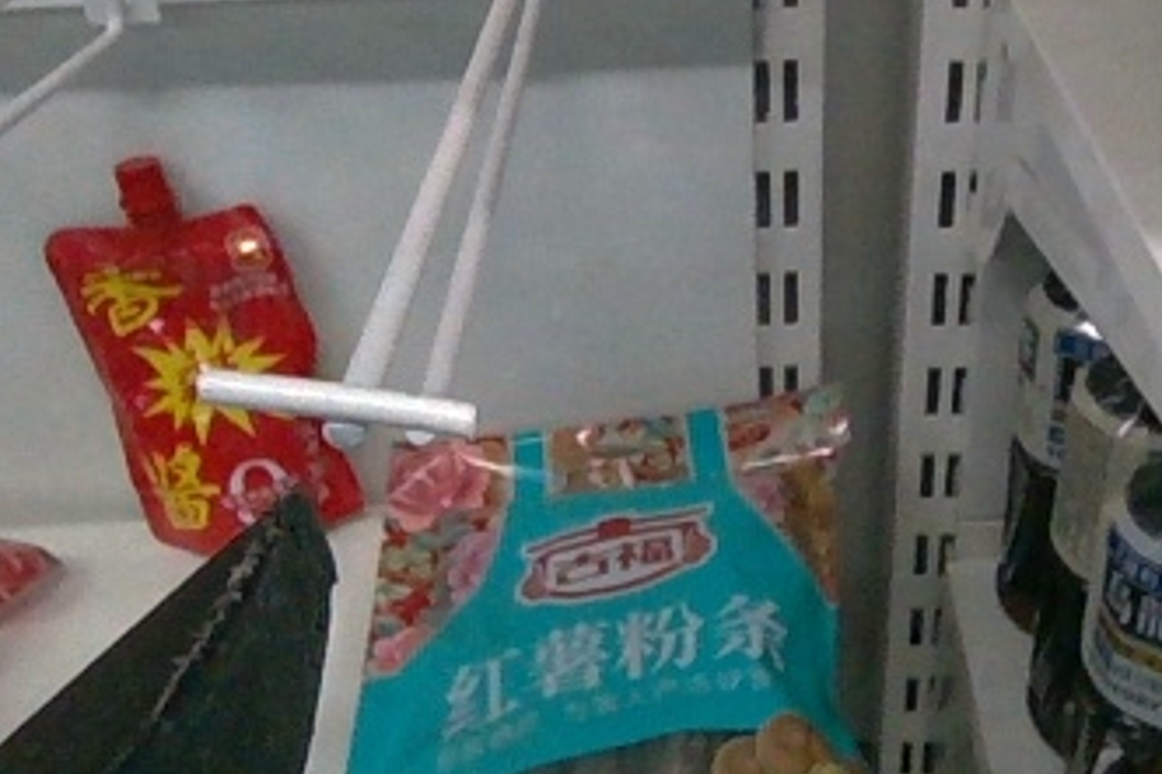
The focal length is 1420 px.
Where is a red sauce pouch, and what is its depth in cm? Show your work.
Position in the image: (169, 292)
Edges: (107, 388), (307, 311)
Span in the image = √((307 - 107)² + (388 - 311)²) = 214 px
Real span ≈ 8.8 cm
Distance = focal length × real span / span in the image = 1420 × 8.8 / 214 = 58.4 cm
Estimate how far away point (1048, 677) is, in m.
0.578
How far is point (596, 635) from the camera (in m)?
0.502
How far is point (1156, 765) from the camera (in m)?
0.469
